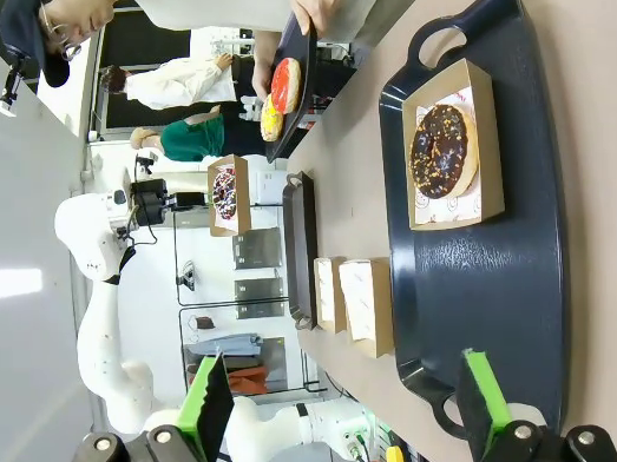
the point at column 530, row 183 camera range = 12 inches
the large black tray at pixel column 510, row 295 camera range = 13 inches
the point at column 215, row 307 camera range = 167 inches
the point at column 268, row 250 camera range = 172 inches
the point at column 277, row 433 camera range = 40 inches
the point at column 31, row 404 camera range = 96 inches
